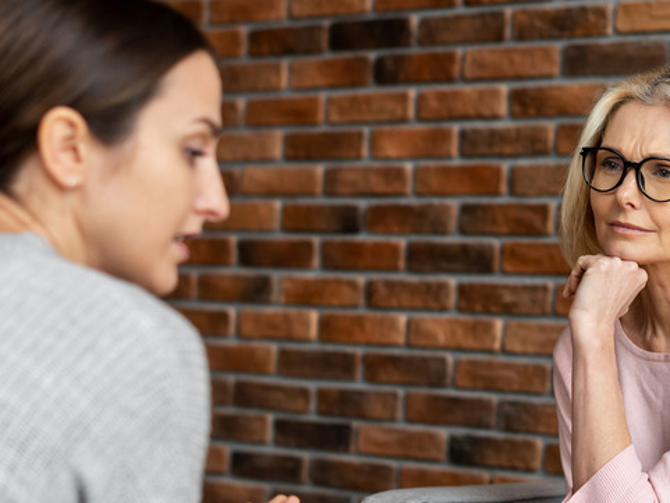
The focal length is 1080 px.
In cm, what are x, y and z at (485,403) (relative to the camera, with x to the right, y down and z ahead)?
(35, 35, 252)

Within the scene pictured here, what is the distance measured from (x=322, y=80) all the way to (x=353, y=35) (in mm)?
133

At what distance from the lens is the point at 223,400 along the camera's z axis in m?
2.84

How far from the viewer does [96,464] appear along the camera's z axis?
0.89 meters

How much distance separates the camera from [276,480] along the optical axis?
2.77 metres

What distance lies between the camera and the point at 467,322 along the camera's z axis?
8.33ft

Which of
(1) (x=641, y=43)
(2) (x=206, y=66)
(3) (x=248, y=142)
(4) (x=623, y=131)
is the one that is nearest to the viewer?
(2) (x=206, y=66)

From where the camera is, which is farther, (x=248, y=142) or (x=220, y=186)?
(x=248, y=142)

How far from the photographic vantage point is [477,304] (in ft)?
8.29

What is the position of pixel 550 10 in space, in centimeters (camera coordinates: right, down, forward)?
(49, -54, 246)

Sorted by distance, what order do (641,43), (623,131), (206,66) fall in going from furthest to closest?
(641,43) > (623,131) > (206,66)

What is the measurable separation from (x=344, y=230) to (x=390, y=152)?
23 cm

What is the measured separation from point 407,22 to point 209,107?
159 centimetres

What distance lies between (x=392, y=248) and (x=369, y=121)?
32cm

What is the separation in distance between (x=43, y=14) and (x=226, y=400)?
1.91m

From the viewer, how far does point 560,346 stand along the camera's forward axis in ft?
6.51

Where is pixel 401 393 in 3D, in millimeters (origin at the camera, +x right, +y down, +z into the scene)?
(161, 343, 2612)

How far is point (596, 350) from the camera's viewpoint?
5.64 feet

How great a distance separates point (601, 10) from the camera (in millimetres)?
2403

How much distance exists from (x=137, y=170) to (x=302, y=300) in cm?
169

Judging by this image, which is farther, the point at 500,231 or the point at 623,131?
the point at 500,231

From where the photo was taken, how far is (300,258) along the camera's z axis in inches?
108
